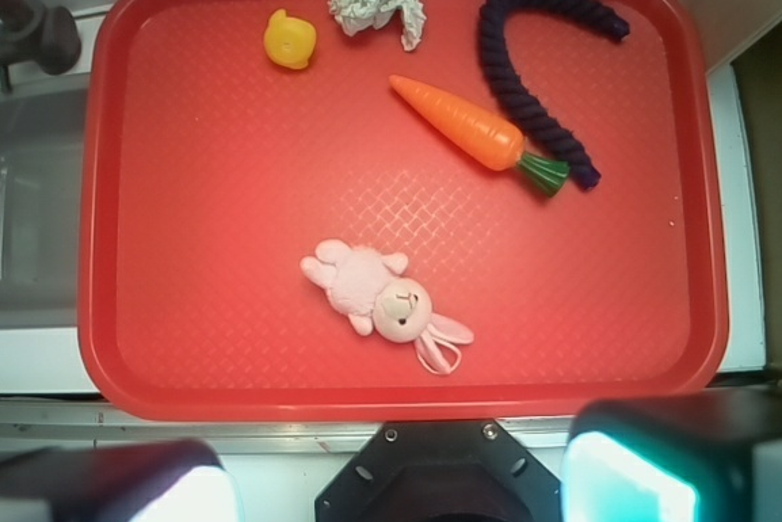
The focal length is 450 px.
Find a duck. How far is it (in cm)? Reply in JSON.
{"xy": [290, 41], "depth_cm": 27.1}
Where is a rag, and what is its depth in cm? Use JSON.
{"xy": [376, 4], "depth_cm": 26.1}
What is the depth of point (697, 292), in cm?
28.3
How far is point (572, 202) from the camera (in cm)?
28.9
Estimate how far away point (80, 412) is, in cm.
27.7
